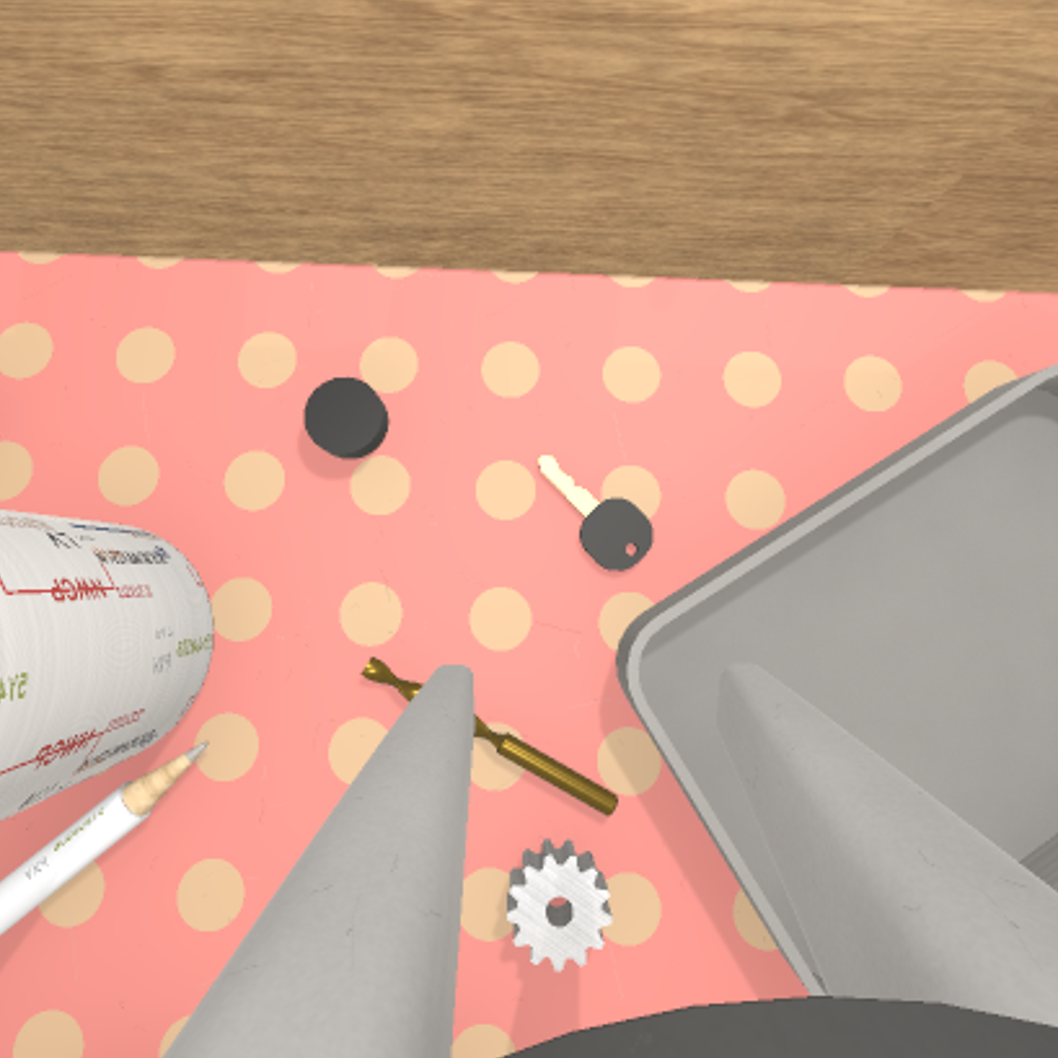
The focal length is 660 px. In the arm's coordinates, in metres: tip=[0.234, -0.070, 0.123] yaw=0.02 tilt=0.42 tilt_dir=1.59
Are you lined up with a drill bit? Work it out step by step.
Drill bit: at (513, 748)
Where the gripper would land: (559, 646)
Gap right in the image: about -0.016 m
Gap up in the image: about -0.029 m
Image right, in the arm's axes = (cos(yaw), sin(yaw)) = (cos(0.02), sin(0.02)) = (1.000, 0.020)
Image up, in the arm's axes = (-sin(yaw), cos(yaw)) = (-0.020, 1.000)
Move = gap right * image right + gap up * image up = -0.016 * (1.000, 0.020) + (-0.029) * (-0.020, 1.000) = (-0.015, -0.029) m
Goal = tip + move = (0.234, -0.070) + (-0.015, -0.029) = (0.219, -0.099) m
Distance to move = sqrt((-0.015)^2 + (-0.029)^2) = 0.033 m
Lined up (within 0.02 m)? 0.033 >= 0.02, so no
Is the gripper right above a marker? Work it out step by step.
Marker: at (27, 885)
Where the gripper would land: (559, 646)
Gap right in the image: about -0.154 m
Gap up in the image: about -0.064 m
Image right, in the arm's axes = (cos(yaw), sin(yaw)) = (cos(0.02), sin(0.02)) = (1.000, 0.020)
Image up, in the arm's axes = (-sin(yaw), cos(yaw)) = (-0.020, 1.000)
Move = gap right * image right + gap up * image up = -0.154 * (1.000, 0.020) + (-0.064) * (-0.020, 1.000) = (-0.153, -0.067) m
Goal = tip + move = (0.234, -0.070) + (-0.153, -0.067) = (0.081, -0.137) m
Distance to move = sqrt((-0.153)^2 + (-0.067)^2) = 0.167 m
Lined up (within 0.02 m)? 0.167 >= 0.02, so no
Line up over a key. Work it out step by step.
Key: at (604, 523)
Where the gripper would land: (559, 646)
Gap right in the image: about 0.015 m
Gap up in the image: about 0.040 m
Image right, in the arm's axes = (cos(yaw), sin(yaw)) = (cos(0.02), sin(0.02)) = (1.000, 0.020)
Image up, in the arm's axes = (-sin(yaw), cos(yaw)) = (-0.020, 1.000)
Move = gap right * image right + gap up * image up = 0.015 * (1.000, 0.020) + 0.040 * (-0.020, 1.000) = (0.014, 0.040) m
Goal = tip + move = (0.234, -0.070) + (0.014, 0.040) = (0.248, -0.030) m
Distance to move = sqrt(0.014^2 + 0.040^2) = 0.042 m
Lined up before the move (within 0.02 m)? 0.042 >= 0.02, so no
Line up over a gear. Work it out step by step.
Gear: at (565, 919)
Where the gripper would land: (559, 646)
Gap right in the image: about -0.001 m
Gap up in the image: about -0.075 m
Image right, in the arm's axes = (cos(yaw), sin(yaw)) = (cos(0.02), sin(0.02)) = (1.000, 0.020)
Image up, in the arm's axes = (-sin(yaw), cos(yaw)) = (-0.020, 1.000)
Move = gap right * image right + gap up * image up = -0.001 * (1.000, 0.020) + (-0.075) * (-0.020, 1.000) = (0.001, -0.075) m
Goal = tip + move = (0.234, -0.070) + (0.001, -0.075) = (0.235, -0.145) m
Distance to move = sqrt(0.001^2 + (-0.075)^2) = 0.075 m
Lined up before the move (within 0.02 m)? 0.075 >= 0.02, so no
